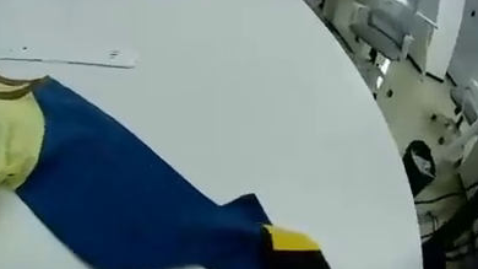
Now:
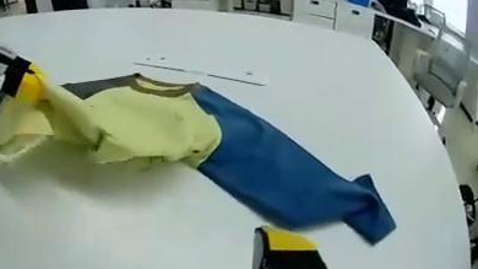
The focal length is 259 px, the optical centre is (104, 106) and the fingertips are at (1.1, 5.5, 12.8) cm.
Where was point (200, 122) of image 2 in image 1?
[26, 133]
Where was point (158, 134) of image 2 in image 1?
out of view
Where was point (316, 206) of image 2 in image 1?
[163, 249]
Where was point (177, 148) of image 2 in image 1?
out of view
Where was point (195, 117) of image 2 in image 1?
[24, 126]
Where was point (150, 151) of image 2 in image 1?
out of view
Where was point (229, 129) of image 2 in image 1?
[57, 140]
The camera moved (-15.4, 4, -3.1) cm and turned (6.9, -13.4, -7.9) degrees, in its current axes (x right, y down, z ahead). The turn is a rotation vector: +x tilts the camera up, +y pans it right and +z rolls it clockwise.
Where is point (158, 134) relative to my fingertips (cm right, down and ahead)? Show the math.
Same point in image 1: out of view, so can't triangulate
Depth ≈ 31.1 cm
Right of the camera = (x - centre x) × depth / focal length = (158 - 104) × 31.1 / 259 = 6.5 cm
Down from the camera = (y - centre y) × depth / focal length = (134 - 106) × 31.1 / 259 = 3.4 cm
Offset = (right, down, depth) - fingertips = (6.5, 3.4, 31.1) - (1.1, 5.5, 12.8) = (5.4, -2.1, 18.3) cm
Between the fingers? no
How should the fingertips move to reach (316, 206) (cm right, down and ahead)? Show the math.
Same point in image 1: (163, 249)
Lens distortion: too large to triangulate
Depth ≈ 18.6 cm
Right of the camera ≈ 21.9 cm
Down from the camera ≈ 10.4 cm
Offset = (right, down, depth) - fingertips = (21.9, 10.4, 18.6) - (1.1, 5.5, 12.8) = (20.8, 4.9, 5.8) cm
Between the fingers? no
